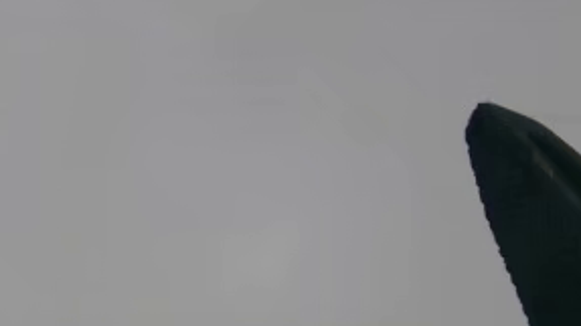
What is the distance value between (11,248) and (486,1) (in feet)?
1.11

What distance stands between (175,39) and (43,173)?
126 mm

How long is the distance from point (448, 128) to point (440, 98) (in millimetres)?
24

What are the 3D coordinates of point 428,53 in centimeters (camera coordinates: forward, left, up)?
(40.1, -7.7, 6.4)

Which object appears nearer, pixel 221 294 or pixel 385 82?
pixel 221 294

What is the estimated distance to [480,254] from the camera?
0.30 m

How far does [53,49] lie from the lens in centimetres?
35.8

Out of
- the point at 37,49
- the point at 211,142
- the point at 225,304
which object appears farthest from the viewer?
the point at 37,49

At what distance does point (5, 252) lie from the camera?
25.8 cm

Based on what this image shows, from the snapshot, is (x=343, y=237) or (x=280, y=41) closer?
(x=343, y=237)

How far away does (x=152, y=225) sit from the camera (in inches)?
11.06

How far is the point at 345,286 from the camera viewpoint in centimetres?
27.6

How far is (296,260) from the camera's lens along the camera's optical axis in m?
0.28

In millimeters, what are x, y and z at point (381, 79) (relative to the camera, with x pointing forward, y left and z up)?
(378, -48, 46)

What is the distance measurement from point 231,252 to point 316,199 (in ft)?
0.17

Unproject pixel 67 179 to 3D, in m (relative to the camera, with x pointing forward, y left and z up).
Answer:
(0.292, 0.103, -0.008)

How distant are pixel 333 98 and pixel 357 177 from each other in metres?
0.06

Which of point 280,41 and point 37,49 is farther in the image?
point 280,41

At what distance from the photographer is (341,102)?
35.9 centimetres

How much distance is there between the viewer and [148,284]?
10.24 inches

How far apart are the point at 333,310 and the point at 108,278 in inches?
3.55

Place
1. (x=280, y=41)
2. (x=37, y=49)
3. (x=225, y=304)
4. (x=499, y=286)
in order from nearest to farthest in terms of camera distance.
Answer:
(x=225, y=304) → (x=499, y=286) → (x=37, y=49) → (x=280, y=41)

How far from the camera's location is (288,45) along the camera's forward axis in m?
0.39
